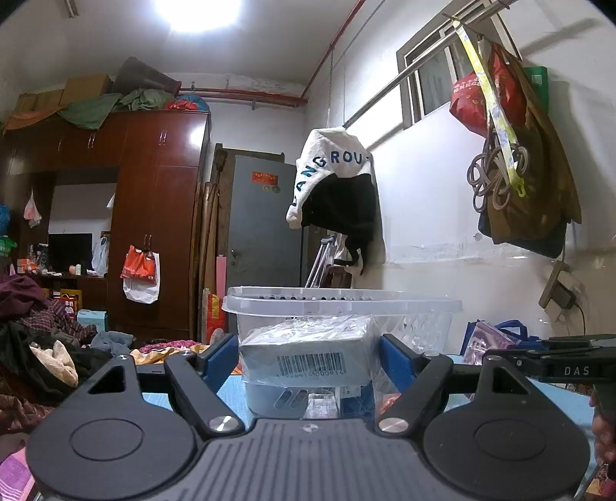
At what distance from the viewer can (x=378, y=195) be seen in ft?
5.071

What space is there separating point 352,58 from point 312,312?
2.406m

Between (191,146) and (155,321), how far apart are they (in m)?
1.585

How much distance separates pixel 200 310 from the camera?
8.237 feet

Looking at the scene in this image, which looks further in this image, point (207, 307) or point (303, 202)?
point (207, 307)

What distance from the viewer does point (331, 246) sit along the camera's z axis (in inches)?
75.95

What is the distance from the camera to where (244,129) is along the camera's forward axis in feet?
9.608

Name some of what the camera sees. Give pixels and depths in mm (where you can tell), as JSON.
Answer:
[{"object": "clear plastic basket", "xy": [343, 305]}, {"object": "blue tabletop", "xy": [231, 389], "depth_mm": 340}, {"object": "grey shrink-wrapped box", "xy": [308, 349]}]

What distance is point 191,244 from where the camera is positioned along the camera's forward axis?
2347mm

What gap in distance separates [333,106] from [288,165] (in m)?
0.874

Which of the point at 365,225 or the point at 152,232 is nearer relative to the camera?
the point at 365,225

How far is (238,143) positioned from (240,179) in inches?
21.66

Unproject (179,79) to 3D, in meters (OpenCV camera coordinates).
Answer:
(-1.486, -2.241, 2.507)

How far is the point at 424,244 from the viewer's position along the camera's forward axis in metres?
1.165

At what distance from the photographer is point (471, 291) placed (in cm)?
89.3

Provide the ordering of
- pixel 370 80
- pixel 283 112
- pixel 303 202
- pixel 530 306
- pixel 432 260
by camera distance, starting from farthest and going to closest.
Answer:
1. pixel 283 112
2. pixel 370 80
3. pixel 303 202
4. pixel 432 260
5. pixel 530 306

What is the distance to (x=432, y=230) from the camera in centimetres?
111.2

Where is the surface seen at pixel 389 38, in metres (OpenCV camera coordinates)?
(0.521, -1.518, 1.327)
